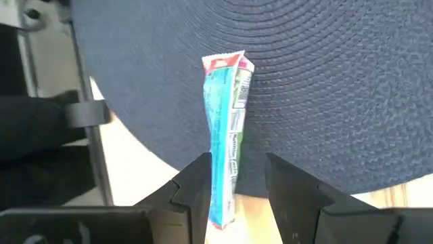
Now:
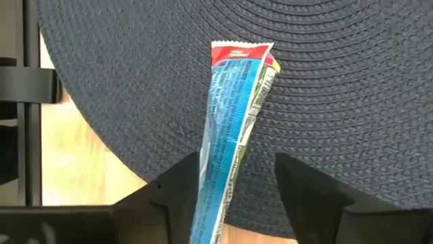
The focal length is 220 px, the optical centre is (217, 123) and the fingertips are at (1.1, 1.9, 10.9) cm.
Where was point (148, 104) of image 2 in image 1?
[168, 113]
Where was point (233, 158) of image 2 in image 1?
[229, 144]
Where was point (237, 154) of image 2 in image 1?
[234, 139]
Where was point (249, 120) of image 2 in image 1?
[238, 113]
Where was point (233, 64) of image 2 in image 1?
[217, 73]
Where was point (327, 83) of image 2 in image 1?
[299, 70]
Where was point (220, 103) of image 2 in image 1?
[212, 103]
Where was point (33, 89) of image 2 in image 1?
[92, 116]
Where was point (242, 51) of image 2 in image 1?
[224, 61]
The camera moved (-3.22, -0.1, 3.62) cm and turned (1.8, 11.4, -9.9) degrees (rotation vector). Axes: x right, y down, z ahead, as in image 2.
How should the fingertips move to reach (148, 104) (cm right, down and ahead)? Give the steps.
Same point in image 1: (168, 113)
Lens distortion: small
With the camera's turn undone = (168, 113) rotated by (-1.8, -11.4, 9.9) degrees = (122, 107)
Shift in x = 122 - 148 = -26 px
Pixels from centre = 122 - 217 = -95 px
Depth = (focal length * move right - pixels from centre * move ahead) / shift = (220 * (-3.22) - (-95) * 3.62) / (-26) = (-708.4 - (-343.9)) / (-26) = -364.5 / (-26) = 14.0 cm
Right of the camera = (x - centre x) * depth / focal length = (148 - 217) * 14.0 / 220 = -4.4 cm
Down from the camera = (y - centre y) * depth / focal length = (104 - 123) * 14.0 / 220 = -1.2 cm
From the fingertips = (right, down, depth) - fingertips = (-4.4, -1.2, 14.0) - (1.1, 1.9, 10.9) = (-5.5, -3.1, 3.1) cm
Between the fingers? no
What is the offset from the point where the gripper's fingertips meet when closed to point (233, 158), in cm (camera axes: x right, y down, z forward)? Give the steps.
Same point in image 1: (229, 144)
Lens distortion: small
With the camera's turn undone = (229, 144) rotated by (-1.8, -11.4, 9.9) degrees = (181, 149)
Shift in x = 181 - 233 = -52 px
Pixels from centre = 181 - 217 = -36 px
Depth = (focal length * move right - pixels from centre * move ahead) / shift = (220 * (-3.22) - (-36) * 3.62) / (-52) = (-708.4 - (-130.32)) / (-52) = -578.08 / (-52) = 11.1 cm
Right of the camera = (x - centre x) * depth / focal length = (233 - 217) * 11.1 / 220 = 0.8 cm
Down from the camera = (y - centre y) * depth / focal length = (158 - 123) * 11.1 / 220 = 1.8 cm
From the fingertips = (right, down, depth) - fingertips = (0.8, 1.8, 11.1) - (1.1, 1.9, 10.9) = (-0.3, -0.1, 0.2) cm
Between the fingers? yes
